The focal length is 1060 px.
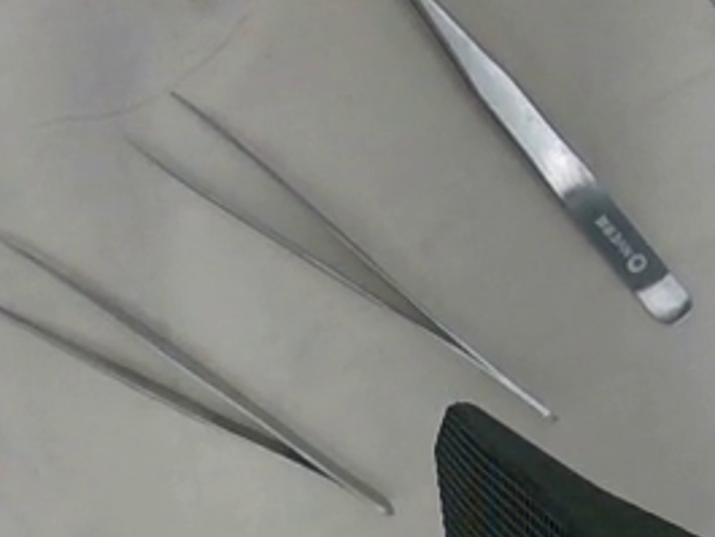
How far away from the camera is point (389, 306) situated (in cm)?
27.5

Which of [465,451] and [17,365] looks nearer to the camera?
[465,451]

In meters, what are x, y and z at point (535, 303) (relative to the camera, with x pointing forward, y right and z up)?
(0.277, 0.044, -0.009)

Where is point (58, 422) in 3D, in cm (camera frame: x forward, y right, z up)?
(28.1, -8.2, -4.2)

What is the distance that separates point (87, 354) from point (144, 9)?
0.300 ft

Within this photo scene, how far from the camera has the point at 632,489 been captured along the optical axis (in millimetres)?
291

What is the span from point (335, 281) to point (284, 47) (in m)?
0.061

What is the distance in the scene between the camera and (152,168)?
263 mm

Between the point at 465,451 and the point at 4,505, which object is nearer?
the point at 465,451

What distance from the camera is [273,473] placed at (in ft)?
0.941

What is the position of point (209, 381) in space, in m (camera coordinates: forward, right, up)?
(0.279, -0.040, -0.030)

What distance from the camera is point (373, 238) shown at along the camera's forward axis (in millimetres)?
271

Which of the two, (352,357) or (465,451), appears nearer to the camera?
(465,451)

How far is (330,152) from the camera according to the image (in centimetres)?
26.4

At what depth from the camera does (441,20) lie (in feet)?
0.833

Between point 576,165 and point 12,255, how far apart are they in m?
0.145

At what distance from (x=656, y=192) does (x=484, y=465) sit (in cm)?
16.2

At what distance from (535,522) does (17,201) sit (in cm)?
19.6

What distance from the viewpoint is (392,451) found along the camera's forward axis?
0.286 metres

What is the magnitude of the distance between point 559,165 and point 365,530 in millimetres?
111

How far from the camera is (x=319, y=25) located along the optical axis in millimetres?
256
